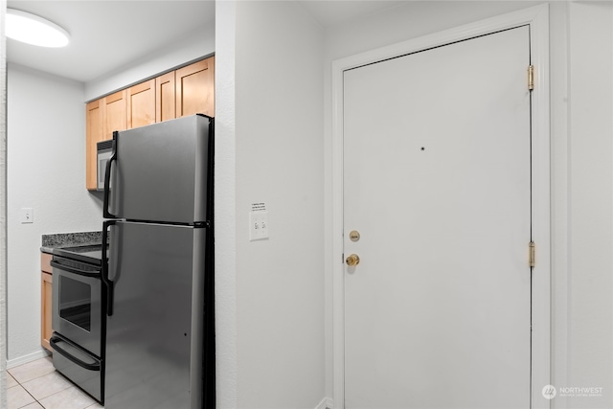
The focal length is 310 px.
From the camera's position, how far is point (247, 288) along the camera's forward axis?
1390 millimetres

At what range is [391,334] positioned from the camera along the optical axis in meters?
1.73

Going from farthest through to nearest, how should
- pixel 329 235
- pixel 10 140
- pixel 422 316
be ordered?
pixel 10 140, pixel 329 235, pixel 422 316

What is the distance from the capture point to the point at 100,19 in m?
1.83

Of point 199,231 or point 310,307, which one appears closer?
point 199,231

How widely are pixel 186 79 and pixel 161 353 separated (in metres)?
1.63

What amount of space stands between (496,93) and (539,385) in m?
1.32

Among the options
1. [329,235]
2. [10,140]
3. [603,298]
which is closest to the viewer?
[603,298]

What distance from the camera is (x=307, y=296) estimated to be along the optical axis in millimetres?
1786

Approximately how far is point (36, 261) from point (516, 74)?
11.6 feet

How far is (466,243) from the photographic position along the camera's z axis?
1.54 metres

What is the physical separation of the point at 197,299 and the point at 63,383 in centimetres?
175

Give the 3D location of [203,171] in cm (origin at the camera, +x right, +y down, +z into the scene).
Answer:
(-46, -15, 140)

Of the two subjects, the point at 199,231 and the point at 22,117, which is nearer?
the point at 199,231

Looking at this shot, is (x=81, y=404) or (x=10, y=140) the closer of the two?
(x=81, y=404)

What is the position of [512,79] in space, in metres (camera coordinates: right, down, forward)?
(0.94, -0.57, 1.43)

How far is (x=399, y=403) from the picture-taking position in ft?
5.60

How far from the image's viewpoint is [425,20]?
5.35 feet

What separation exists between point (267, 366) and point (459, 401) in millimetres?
970

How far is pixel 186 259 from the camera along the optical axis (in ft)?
4.56

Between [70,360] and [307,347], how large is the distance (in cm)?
168

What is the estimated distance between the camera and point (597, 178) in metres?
1.27

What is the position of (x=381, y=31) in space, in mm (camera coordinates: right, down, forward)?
(421, -970, 1748)
